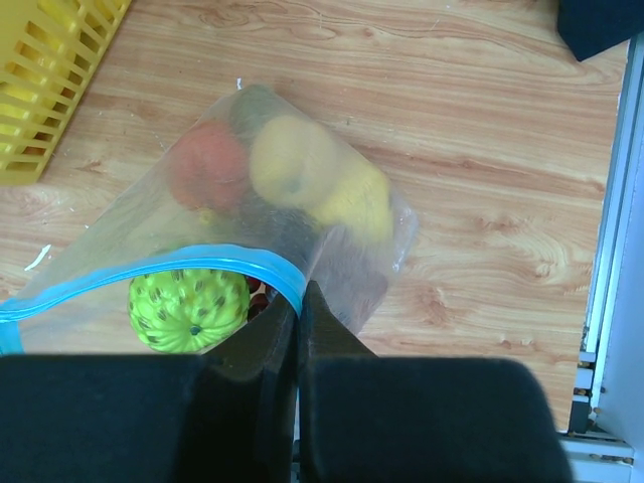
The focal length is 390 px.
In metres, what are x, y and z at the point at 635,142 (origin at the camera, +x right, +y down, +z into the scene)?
(0.344, -0.105, 0.420)

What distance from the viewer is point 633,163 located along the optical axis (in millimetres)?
420

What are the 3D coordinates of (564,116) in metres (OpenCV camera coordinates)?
(0.247, -0.123, 0.390)

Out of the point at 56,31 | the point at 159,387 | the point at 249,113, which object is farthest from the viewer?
the point at 249,113

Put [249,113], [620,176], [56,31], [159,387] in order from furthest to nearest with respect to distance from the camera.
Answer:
[620,176]
[249,113]
[56,31]
[159,387]

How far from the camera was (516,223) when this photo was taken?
0.39 metres

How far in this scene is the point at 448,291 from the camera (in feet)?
1.28

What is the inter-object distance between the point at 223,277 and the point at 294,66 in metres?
0.24

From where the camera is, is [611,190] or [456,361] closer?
[456,361]

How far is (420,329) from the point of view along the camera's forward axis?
391 millimetres

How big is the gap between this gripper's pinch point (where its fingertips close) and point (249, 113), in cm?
25.3

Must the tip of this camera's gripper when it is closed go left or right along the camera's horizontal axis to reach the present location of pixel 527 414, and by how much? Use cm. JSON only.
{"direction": "right", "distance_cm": 2.3}

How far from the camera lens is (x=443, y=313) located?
391 mm

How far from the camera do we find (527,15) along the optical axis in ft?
1.26

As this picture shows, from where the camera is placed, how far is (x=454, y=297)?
391mm

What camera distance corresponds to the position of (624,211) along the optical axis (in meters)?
0.43

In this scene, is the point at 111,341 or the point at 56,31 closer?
the point at 56,31

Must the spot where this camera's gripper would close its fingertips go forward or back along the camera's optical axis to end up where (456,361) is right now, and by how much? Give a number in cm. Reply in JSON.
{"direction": "back", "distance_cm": 11.6}

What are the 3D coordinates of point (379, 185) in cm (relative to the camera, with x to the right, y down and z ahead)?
(5.8, -5.0, 37.1)

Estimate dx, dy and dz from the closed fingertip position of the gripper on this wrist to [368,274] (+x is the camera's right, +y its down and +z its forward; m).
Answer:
(0.052, 0.013, 0.211)

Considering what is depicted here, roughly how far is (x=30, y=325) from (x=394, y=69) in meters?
0.43

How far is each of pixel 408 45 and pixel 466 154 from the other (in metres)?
0.12

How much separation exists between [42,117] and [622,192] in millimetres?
567

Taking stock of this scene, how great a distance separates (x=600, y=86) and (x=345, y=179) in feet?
0.92

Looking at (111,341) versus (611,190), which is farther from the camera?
(611,190)

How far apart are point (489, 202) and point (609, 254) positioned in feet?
0.52

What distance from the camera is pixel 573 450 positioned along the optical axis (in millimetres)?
406
